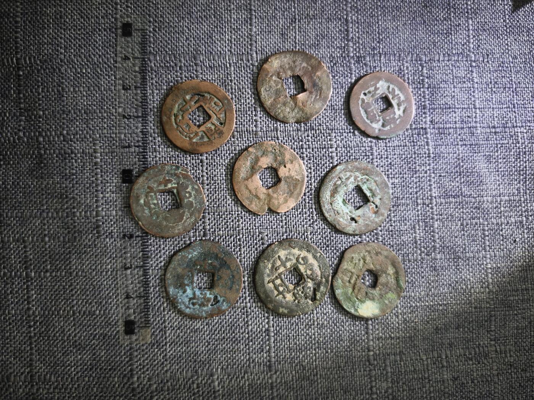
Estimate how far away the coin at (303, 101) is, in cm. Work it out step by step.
Opposite edges: (256, 87), (332, 88)
Actual size ≈ 2.7 cm
Size in pixels = √((332 − 256)² + (88 − 87)²) = 76 px
Focal length ≈ 350 px
Depth = focal length × actual size ÷ size in pixels = 350 × 2.7 ÷ 76 = 12.4 cm
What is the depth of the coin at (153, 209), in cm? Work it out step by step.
Opposite edges: (129, 199), (205, 199)
Actual size ≈ 2.5 cm
Size in pixels = 205 − 129 = 76 px
Depth = focal length × actual size ÷ size in pixels = 350 × 2.5 ÷ 76 = 11.5 cm
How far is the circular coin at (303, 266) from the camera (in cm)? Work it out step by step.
Opposite edges: (292, 238), (292, 315)
Actual size ≈ 2.7 cm
Size in pixels = 315 − 238 = 77 px
Depth = focal length × actual size ÷ size in pixels = 350 × 2.7 ÷ 77 = 12.3 cm
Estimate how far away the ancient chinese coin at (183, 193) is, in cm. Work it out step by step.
Opposite edges: (129, 199), (205, 199)
Actual size ≈ 2.5 cm
Size in pixels = 205 − 129 = 76 px
Depth = focal length × actual size ÷ size in pixels = 350 × 2.5 ÷ 76 = 11.5 cm
